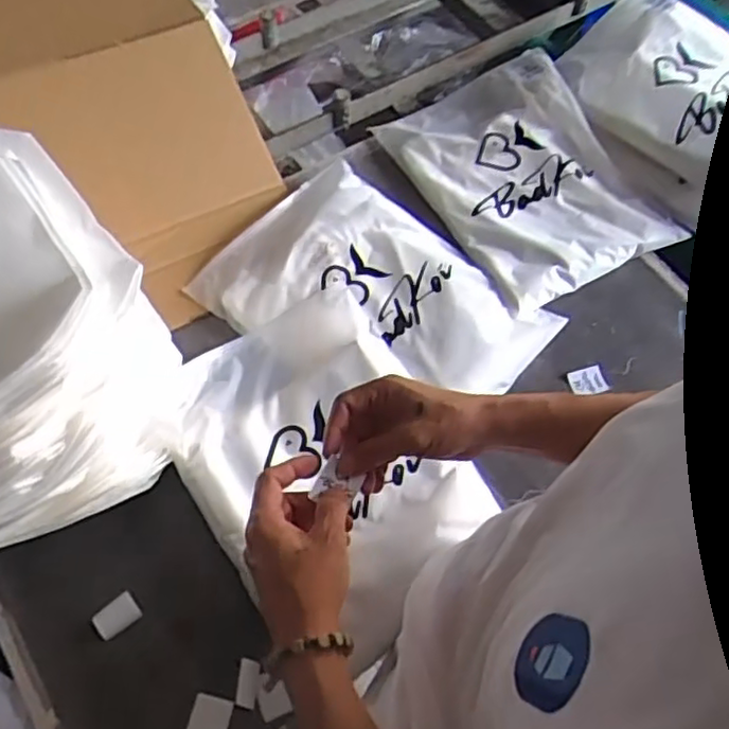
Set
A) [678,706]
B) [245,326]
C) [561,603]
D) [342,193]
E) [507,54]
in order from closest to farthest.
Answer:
[678,706] < [561,603] < [245,326] < [342,193] < [507,54]

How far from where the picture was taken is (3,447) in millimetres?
578

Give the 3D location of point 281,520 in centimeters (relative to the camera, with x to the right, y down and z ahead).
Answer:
(-5.9, 11.1, 50.4)

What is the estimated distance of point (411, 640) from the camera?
1.853ft

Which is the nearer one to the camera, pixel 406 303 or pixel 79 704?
pixel 79 704

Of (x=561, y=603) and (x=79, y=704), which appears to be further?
(x=79, y=704)

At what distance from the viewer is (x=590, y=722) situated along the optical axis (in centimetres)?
25.4

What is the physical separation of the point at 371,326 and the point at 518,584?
17.74 inches

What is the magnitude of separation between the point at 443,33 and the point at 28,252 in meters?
1.65

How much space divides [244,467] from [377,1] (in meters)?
0.79

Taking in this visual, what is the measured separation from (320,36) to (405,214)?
1.324 ft

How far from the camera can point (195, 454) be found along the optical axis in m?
0.71

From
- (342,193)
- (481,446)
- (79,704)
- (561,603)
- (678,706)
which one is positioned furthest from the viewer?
(342,193)

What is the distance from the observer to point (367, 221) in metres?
0.86

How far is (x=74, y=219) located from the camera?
0.69 m

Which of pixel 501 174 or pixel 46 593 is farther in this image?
pixel 501 174

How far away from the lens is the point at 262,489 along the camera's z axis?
1.705 ft

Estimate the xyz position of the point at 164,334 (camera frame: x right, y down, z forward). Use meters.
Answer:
(-0.218, -0.033, 0.772)

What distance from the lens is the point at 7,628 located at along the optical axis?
2.182 ft

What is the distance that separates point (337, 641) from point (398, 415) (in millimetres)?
176

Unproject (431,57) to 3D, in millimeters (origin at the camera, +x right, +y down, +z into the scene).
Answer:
(192, -875, 2020)

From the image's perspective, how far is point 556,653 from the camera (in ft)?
0.96

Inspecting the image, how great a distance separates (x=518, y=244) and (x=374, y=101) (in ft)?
1.02
